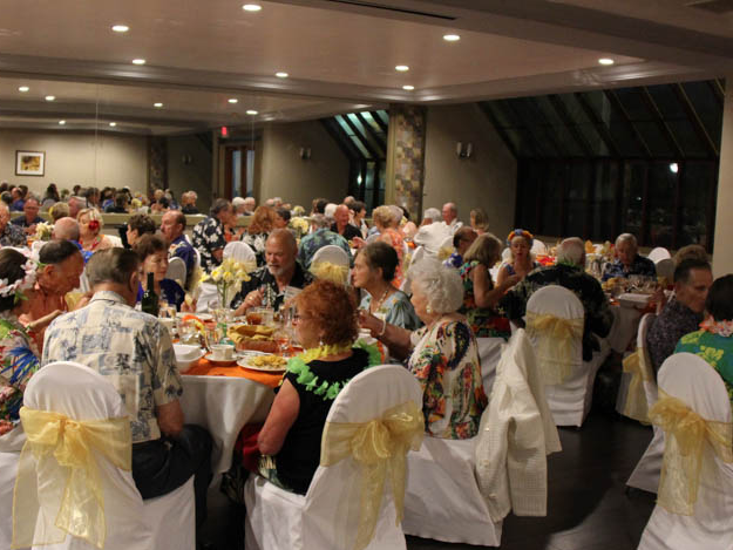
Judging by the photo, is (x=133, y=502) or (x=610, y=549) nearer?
(x=133, y=502)

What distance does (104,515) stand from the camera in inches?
110

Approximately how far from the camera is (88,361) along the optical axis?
9.27ft

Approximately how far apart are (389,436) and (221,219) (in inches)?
191

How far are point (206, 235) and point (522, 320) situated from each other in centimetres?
288

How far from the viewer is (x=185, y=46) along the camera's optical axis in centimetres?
996

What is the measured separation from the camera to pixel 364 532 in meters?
3.04

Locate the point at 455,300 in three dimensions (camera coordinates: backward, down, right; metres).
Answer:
(-3.66, 0.11, 0.37)

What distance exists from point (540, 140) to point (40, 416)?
13.8 m

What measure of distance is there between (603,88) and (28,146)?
8207 mm

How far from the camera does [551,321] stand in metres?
5.59

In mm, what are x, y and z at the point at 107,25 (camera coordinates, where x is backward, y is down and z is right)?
(-8637, -2525, -2618)

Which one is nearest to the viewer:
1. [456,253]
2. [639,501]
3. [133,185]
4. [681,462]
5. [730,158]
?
[681,462]

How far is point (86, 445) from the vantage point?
8.87 ft

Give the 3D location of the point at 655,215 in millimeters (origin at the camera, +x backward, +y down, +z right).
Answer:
(-13969, -933, 4509)

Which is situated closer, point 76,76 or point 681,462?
point 681,462

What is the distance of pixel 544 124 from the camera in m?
15.2

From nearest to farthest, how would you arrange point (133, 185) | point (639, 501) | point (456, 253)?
1. point (639, 501)
2. point (456, 253)
3. point (133, 185)

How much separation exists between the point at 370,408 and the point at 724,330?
1.56 m

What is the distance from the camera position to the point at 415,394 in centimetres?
308

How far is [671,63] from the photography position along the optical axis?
10134 millimetres

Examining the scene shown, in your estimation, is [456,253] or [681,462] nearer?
[681,462]

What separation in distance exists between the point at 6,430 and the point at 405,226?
8.97 meters
